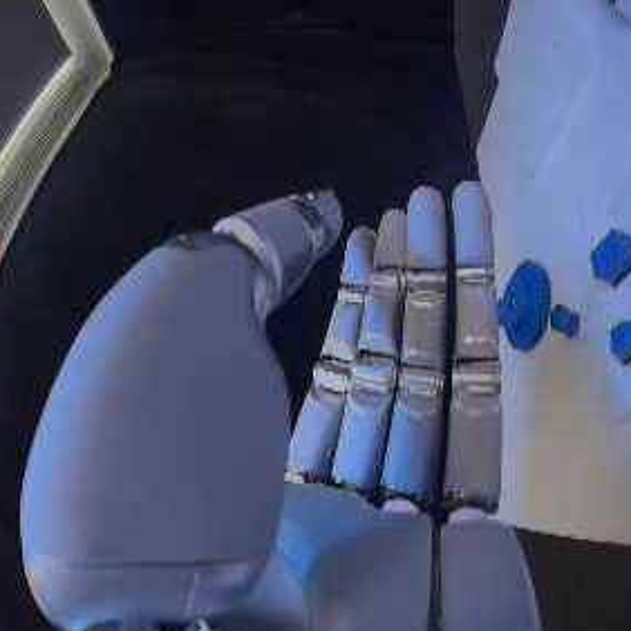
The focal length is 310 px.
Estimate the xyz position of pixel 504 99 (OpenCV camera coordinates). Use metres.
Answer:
(0.214, -0.183, 0.267)

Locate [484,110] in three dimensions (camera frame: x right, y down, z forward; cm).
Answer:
(22.8, -20.8, 33.2)

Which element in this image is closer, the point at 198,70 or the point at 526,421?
the point at 526,421

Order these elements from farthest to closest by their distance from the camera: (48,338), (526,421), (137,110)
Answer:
(137,110) → (48,338) → (526,421)

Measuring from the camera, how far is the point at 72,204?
832 mm

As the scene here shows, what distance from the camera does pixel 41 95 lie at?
80.0cm

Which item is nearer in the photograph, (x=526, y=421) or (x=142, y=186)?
(x=526, y=421)

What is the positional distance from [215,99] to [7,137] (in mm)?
884

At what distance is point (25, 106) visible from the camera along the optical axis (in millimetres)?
747

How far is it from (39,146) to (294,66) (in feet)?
3.598

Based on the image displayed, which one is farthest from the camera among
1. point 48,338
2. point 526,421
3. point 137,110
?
point 137,110

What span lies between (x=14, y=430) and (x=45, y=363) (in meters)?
0.217

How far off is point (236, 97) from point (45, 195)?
0.841 metres

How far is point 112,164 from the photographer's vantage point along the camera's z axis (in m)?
0.875

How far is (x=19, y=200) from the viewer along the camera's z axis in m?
0.788

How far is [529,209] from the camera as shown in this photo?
228 mm

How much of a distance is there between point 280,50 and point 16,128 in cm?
112.6

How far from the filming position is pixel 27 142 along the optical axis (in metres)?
0.787

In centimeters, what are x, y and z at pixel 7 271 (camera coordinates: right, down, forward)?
(-114.9, -12.6, 74.9)

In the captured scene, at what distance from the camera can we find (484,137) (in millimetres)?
337

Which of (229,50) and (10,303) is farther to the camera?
(229,50)

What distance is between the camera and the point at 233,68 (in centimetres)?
99.4

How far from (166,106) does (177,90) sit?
8.0 cm
